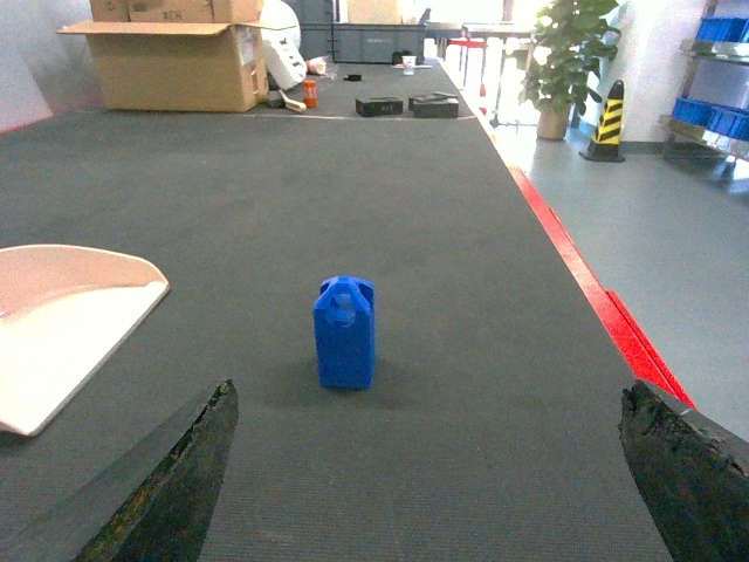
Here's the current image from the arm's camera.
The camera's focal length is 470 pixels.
[request] What distance is the red strip at (x=648, y=368) from the robot's fingertips in millimetres?
[reply] The straight-line distance between the gripper tips and the red strip at (x=648, y=368) is 408 millimeters.
